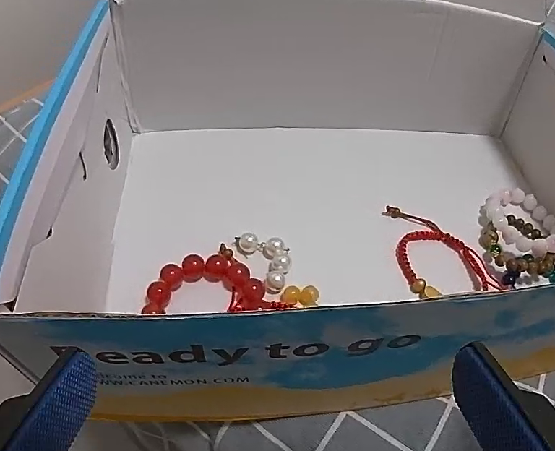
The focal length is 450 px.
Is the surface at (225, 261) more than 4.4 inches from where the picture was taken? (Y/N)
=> Y
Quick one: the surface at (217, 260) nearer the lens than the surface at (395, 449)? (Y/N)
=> N
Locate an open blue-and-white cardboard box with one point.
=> (276, 356)
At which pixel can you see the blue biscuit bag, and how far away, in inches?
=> not in frame
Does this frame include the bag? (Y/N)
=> N
